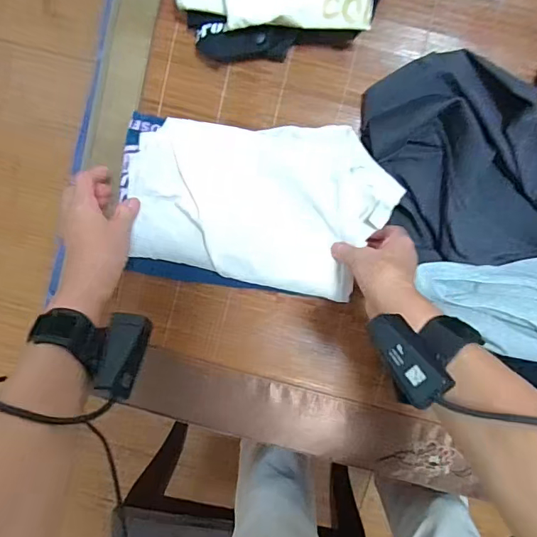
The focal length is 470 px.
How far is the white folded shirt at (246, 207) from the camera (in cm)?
52.6
